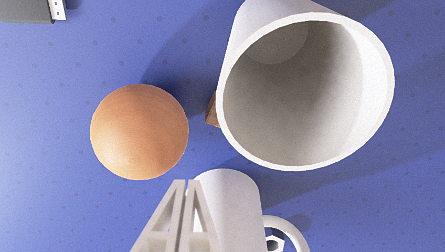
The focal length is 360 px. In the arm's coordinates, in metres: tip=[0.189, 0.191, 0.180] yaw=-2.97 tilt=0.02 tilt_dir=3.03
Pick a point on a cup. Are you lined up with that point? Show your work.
Cup: at (301, 84)
Where the gripper would land: (203, 29)
Error right in the picture ≈ 0.062 m
Error up in the picture ≈ -0.023 m
Picture right, in the arm's axes = (cos(yaw), sin(yaw)) = (cos(-2.97), sin(-2.97)) = (-0.985, -0.171)
Picture up, in the arm's axes = (-sin(yaw), cos(yaw)) = (0.171, -0.985)
Move = error right * picture right + error up * picture up = 0.062 * (-0.985, -0.171) + (-0.023) * (0.171, -0.985) = (-0.065, 0.012) m
New position = tip + move = (0.189, 0.191) + (-0.065, 0.012) = (0.124, 0.203) m
Length of the move = sqrt((-0.065)^2 + 0.012^2) = 0.066 m
Lined up (within 0.02 m)? 0.066 >= 0.02, so no
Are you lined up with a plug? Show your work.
Plug: at (32, 11)
Where the gripper would land: (203, 29)
Error right in the picture ≈ -0.109 m
Error up in the picture ≈ 0.014 m
Picture right, in the arm's axes = (cos(yaw), sin(yaw)) = (cos(-2.97), sin(-2.97)) = (-0.985, -0.171)
Picture up, in the arm's axes = (-sin(yaw), cos(yaw)) = (0.171, -0.985)
Move = error right * picture right + error up * picture up = -0.109 * (-0.985, -0.171) + 0.014 * (0.171, -0.985) = (0.110, 0.005) m
New position = tip + move = (0.189, 0.191) + (0.110, 0.005) = (0.299, 0.196) m
Length of the move = sqrt(0.110^2 + 0.005^2) = 0.110 m
Lined up (within 0.02 m)? 0.110 >= 0.02, so no
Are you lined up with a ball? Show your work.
Ball: at (139, 131)
Where the gripper would land: (203, 29)
Error right in the picture ≈ -0.038 m
Error up in the picture ≈ -0.045 m
Picture right, in the arm's axes = (cos(yaw), sin(yaw)) = (cos(-2.97), sin(-2.97)) = (-0.985, -0.171)
Picture up, in the arm's axes = (-sin(yaw), cos(yaw)) = (0.171, -0.985)
Move = error right * picture right + error up * picture up = -0.038 * (-0.985, -0.171) + (-0.045) * (0.171, -0.985) = (0.030, 0.051) m
New position = tip + move = (0.189, 0.191) + (0.030, 0.051) = (0.219, 0.242) m
Length of the move = sqrt(0.030^2 + 0.051^2) = 0.059 m
Lined up (within 0.02 m)? 0.059 >= 0.02, so no
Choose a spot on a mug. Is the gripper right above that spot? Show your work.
Mug: at (241, 213)
Where the gripper would land: (203, 29)
Error right in the picture ≈ 0.027 m
Error up in the picture ≈ -0.124 m
Picture right, in the arm's axes = (cos(yaw), sin(yaw)) = (cos(-2.97), sin(-2.97)) = (-0.985, -0.171)
Picture up, in the arm's axes = (-sin(yaw), cos(yaw)) = (0.171, -0.985)
Move = error right * picture right + error up * picture up = 0.027 * (-0.985, -0.171) + (-0.124) * (0.171, -0.985) = (-0.048, 0.118) m
New position = tip + move = (0.189, 0.191) + (-0.048, 0.118) = (0.141, 0.309) m
Length of the move = sqrt((-0.048)^2 + 0.118^2) = 0.127 m
Lined up (within 0.02 m)? 0.127 >= 0.02, so no
